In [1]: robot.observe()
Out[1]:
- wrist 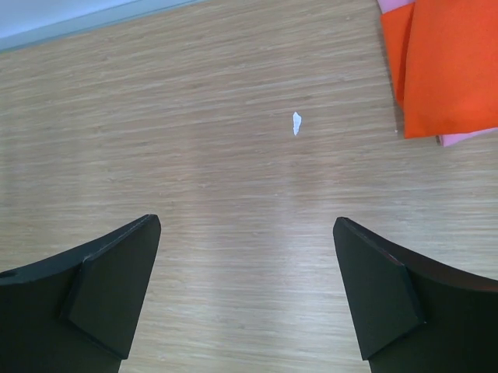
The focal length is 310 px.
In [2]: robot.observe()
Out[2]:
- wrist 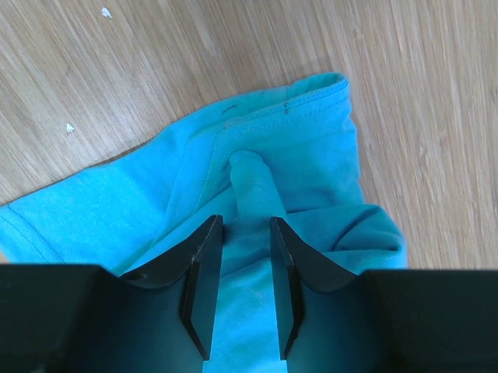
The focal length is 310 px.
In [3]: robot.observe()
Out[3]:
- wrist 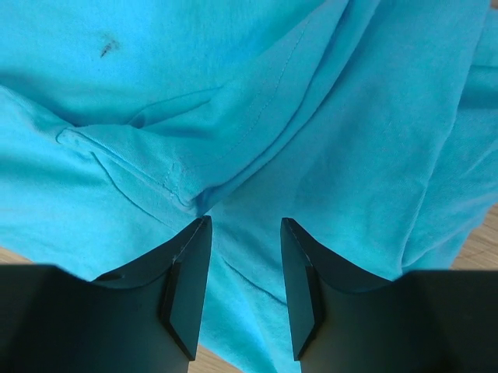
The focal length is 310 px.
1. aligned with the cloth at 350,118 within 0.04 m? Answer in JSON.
{"value": false}
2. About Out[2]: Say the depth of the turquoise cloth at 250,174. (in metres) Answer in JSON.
{"value_m": 0.155}
